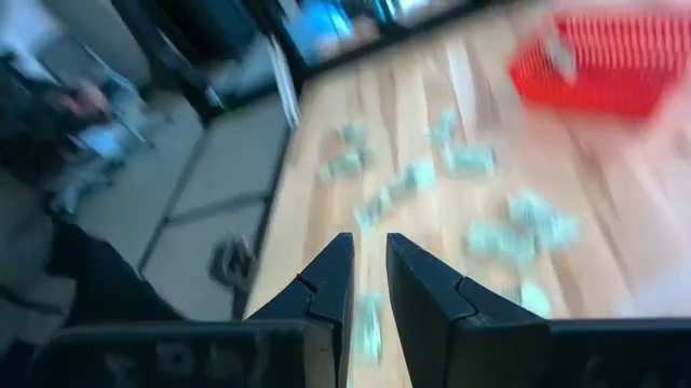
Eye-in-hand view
Along where the gripper points, the separation between its tips and the red basket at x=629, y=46 is 12.2 inches.
The lateral offset of the red basket from the gripper fingertips is 11.7 inches to the right.
In this camera frame, the fingers aim at the red basket once they move up.
